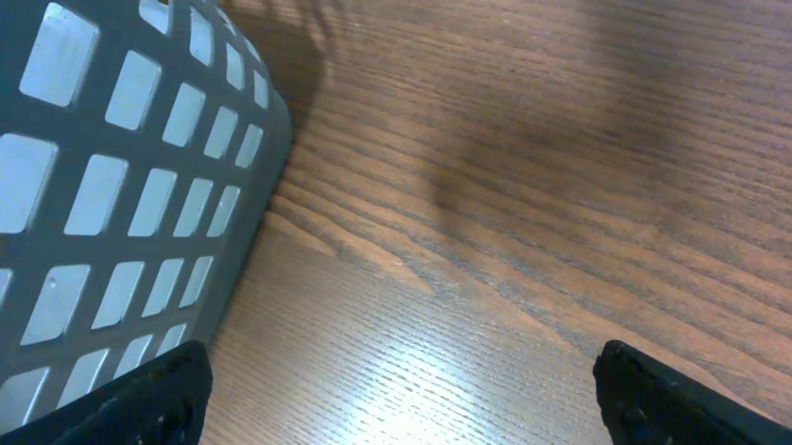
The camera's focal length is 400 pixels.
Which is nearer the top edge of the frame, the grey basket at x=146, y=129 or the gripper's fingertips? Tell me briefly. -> The grey basket at x=146, y=129 is nearer the top of the frame than the gripper's fingertips.
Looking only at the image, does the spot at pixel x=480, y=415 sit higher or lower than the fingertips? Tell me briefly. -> The spot at pixel x=480, y=415 is lower in the image.
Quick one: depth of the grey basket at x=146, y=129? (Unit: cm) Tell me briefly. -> Looks like 12.4 centimeters.
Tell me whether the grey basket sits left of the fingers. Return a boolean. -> true
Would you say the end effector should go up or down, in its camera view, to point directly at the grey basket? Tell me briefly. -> Up.
